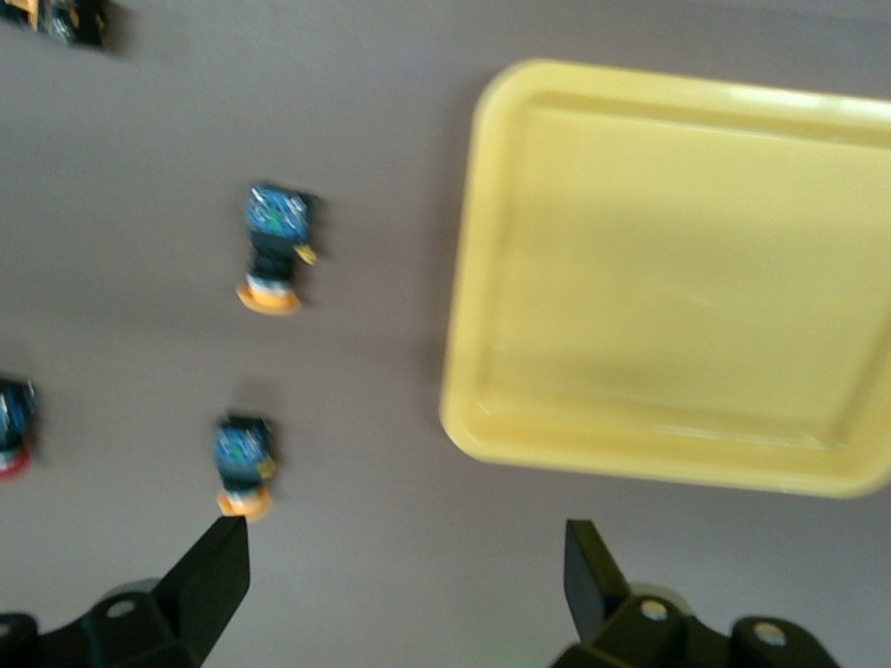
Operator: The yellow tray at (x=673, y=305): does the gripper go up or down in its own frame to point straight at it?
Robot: Up
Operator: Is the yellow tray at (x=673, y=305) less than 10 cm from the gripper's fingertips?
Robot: No
